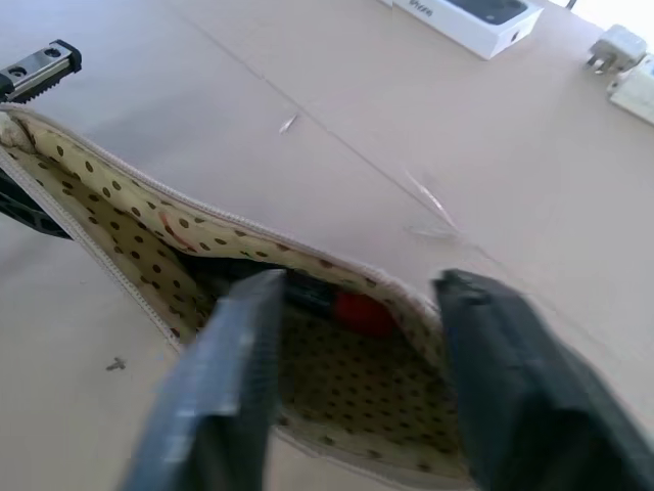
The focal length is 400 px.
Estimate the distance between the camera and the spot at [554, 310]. 0.251 meters
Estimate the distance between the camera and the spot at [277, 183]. 0.278 meters
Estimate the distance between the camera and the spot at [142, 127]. 0.287 meters
